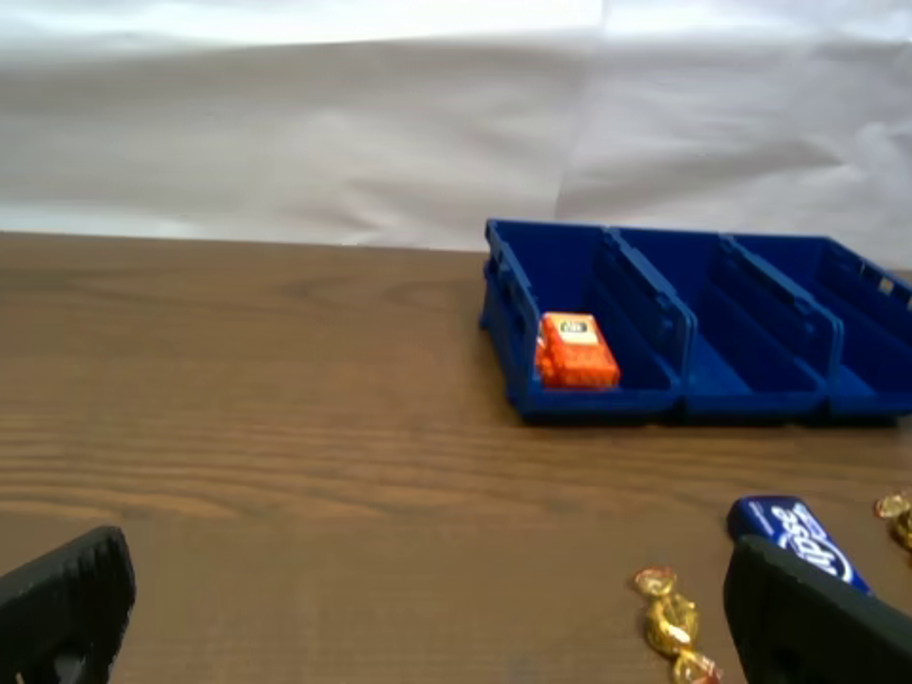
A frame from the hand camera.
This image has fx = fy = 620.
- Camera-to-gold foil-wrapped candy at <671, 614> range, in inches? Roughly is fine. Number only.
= 11
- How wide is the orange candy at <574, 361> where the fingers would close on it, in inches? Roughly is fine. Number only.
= 2
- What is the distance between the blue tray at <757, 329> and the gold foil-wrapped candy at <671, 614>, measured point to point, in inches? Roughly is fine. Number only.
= 10
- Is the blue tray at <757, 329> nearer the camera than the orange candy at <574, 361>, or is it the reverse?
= orange candy
